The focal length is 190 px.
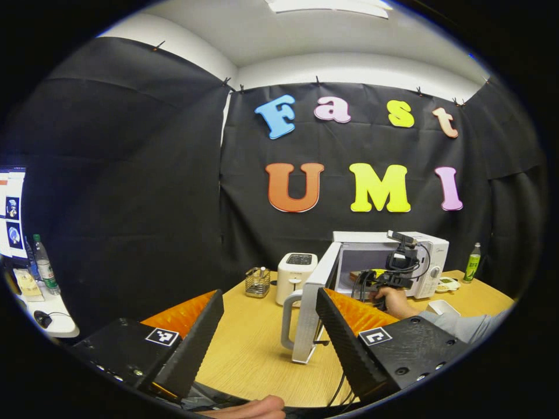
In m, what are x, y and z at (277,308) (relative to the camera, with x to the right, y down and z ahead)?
(-0.004, 0.339, 0.492)

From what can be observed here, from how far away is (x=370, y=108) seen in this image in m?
0.879

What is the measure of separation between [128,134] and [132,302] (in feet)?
2.533

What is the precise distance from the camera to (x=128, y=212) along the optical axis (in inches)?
21.14

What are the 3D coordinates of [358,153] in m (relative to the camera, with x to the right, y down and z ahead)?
(0.431, -0.345, 0.910)

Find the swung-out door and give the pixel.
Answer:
(311, 308)

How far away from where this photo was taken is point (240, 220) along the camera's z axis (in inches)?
39.63

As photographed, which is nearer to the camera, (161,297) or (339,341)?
(339,341)

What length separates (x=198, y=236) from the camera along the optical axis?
848 mm

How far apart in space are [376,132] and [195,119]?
39.17 inches

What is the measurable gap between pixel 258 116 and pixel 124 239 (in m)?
1.049

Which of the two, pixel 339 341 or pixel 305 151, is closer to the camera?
pixel 339 341

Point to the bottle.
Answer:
(473, 263)

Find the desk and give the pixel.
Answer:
(254, 355)

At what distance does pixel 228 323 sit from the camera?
393mm

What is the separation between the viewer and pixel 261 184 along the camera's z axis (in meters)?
0.995

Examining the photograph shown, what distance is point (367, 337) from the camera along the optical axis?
2.45 inches

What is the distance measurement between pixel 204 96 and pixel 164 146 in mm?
459

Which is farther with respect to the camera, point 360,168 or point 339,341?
point 360,168

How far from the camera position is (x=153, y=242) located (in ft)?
2.077
